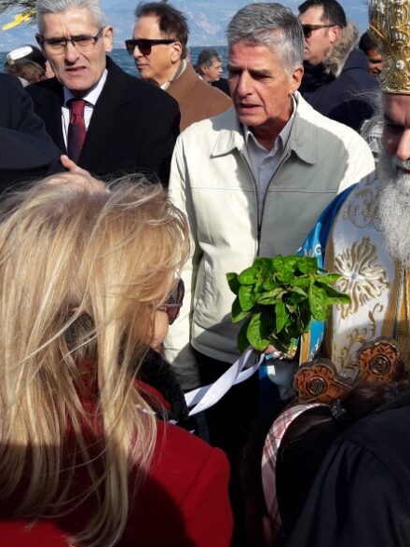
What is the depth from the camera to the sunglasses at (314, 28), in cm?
286.0
